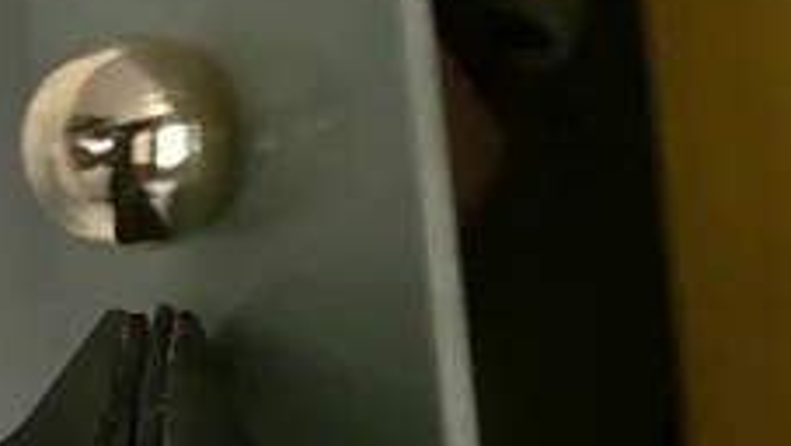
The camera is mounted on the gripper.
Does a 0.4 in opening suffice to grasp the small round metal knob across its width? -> no
